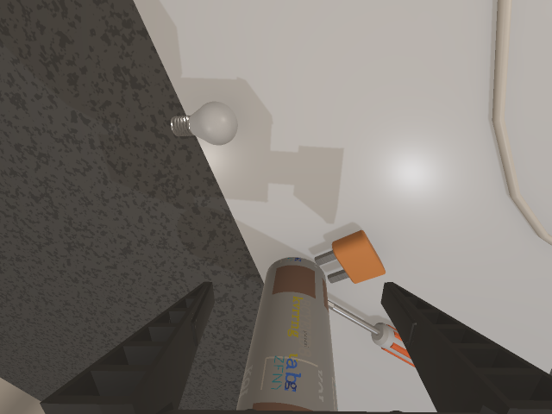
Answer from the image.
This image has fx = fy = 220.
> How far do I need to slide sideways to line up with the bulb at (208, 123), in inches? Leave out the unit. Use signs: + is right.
-2
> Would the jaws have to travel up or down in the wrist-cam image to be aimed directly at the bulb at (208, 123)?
up
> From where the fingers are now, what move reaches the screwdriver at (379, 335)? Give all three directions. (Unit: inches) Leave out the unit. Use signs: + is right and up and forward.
[3, -4, 2]
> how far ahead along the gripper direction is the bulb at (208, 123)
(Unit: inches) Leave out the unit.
1
